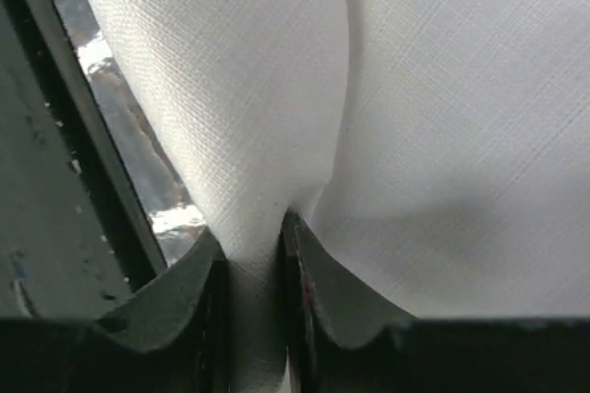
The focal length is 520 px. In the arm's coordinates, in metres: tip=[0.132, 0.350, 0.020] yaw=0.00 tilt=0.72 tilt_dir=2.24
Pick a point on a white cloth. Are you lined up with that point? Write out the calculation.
White cloth: at (471, 113)
Going straight down, the gripper lands at: (275, 213)
Gap right in the picture ≈ 0.052 m
Gap up in the picture ≈ 0.036 m
Picture right, in the arm's axes = (cos(yaw), sin(yaw)) = (cos(0.00), sin(0.00)) = (1.000, 0.000)
Picture up, in the arm's axes = (-sin(yaw), cos(yaw)) = (0.000, 1.000)
Move = gap right × picture right + gap up × picture up = 0.052 × (1.000, 0.000) + 0.036 × (0.000, 1.000) = (0.052, 0.036) m
Goal = tip + move = (0.132, 0.350) + (0.052, 0.036) = (0.184, 0.386) m
Distance to move = √(0.052² + 0.036²) = 0.063 m
Lined up (within 0.02 m)? 0.063 ≥ 0.02, so no
